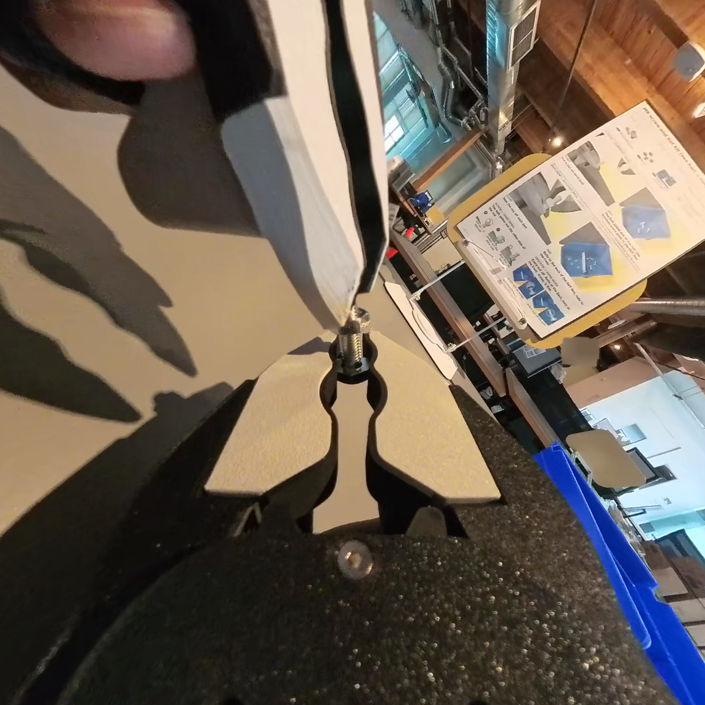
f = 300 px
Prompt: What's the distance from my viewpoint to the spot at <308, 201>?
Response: ~64 millimetres.

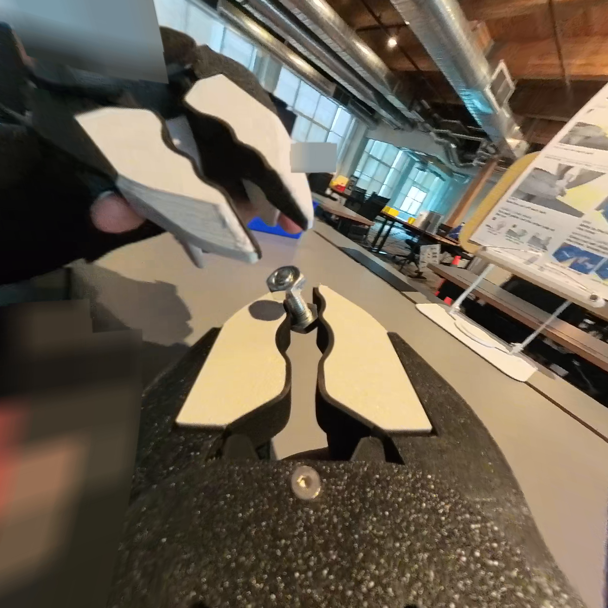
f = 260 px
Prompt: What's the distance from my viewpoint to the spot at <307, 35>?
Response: ~4529 millimetres.

